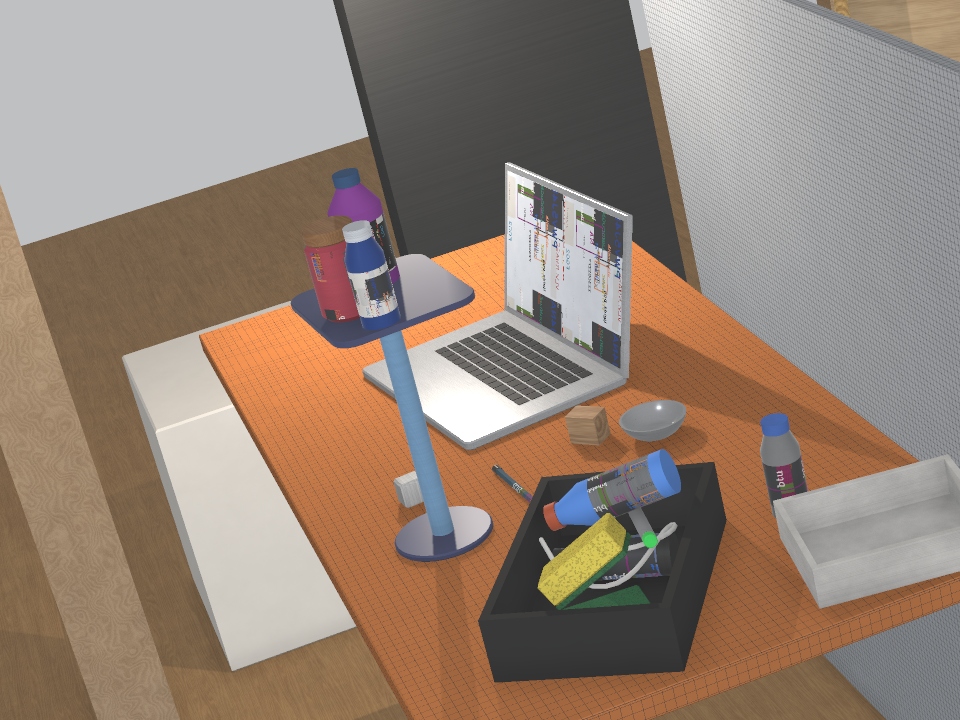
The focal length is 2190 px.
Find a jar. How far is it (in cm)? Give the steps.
Position in the image: (330, 268)
Edges: (326, 217), (333, 321)
Size in pixels = sqrt((333 - 326)^2 + (321 - 217)^2) = 104 px
Physical size: about 11.3 cm
Depth = focal length * physical size / size in pixels = 2190 * 11.3 / 104 = 238.0 cm
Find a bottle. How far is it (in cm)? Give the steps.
Position in the image: (781, 459)
Edges: (772, 414), (788, 495)
Size in pixels = sqrt((788 - 772)^2 + (495 - 414)^2) = 83 px
Physical size: about 9.1 cm
Depth = focal length * physical size / size in pixels = 2190 * 9.1 / 83 = 240.1 cm
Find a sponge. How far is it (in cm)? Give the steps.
Position in the image: (584, 561)
Edges: (545, 594), (623, 528)
Size in pixels = sqrt((623 - 545)^2 + (594 - 528)^2) = 102 px
Physical size: about 10.5 cm
Depth = focal length * physical size / size in pixels = 2190 * 10.5 / 102 = 225.4 cm
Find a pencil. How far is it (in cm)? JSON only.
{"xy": [512, 483], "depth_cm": 262.3}
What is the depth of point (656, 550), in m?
2.33
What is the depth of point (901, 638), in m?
3.20
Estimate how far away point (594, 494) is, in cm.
236.7
